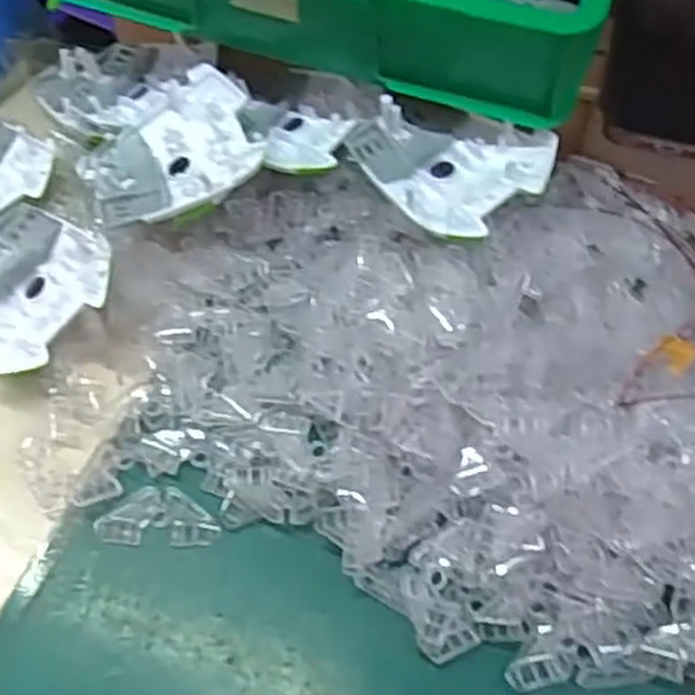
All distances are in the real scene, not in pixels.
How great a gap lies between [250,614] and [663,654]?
0.206m

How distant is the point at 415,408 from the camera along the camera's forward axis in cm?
46.2

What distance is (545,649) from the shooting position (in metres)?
0.434

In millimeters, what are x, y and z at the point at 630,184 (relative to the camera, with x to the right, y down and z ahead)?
(182, -105, 549)

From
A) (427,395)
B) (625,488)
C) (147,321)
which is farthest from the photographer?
(147,321)

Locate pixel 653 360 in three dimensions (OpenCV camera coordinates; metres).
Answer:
(0.164, 0.007, 0.459)

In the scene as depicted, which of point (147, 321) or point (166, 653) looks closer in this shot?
point (166, 653)

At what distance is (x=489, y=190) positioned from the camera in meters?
0.508

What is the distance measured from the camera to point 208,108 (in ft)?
1.830

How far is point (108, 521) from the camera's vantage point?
474 mm

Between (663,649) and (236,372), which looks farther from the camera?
(236,372)

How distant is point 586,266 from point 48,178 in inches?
13.84

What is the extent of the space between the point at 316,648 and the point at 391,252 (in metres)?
0.224

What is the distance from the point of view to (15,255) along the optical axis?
547 millimetres

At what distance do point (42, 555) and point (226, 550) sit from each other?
97 mm

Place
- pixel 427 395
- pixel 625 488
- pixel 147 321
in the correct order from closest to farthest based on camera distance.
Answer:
pixel 625 488
pixel 427 395
pixel 147 321

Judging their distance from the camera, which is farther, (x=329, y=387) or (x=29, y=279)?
(x=29, y=279)

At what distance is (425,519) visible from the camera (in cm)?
45.3

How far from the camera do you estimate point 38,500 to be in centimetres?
48.0

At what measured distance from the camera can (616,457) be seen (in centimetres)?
42.2

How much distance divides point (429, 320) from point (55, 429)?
22.4cm

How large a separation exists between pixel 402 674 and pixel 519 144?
12.12 inches

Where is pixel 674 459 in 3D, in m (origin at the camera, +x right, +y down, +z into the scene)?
(0.162, 0.055, 0.424)
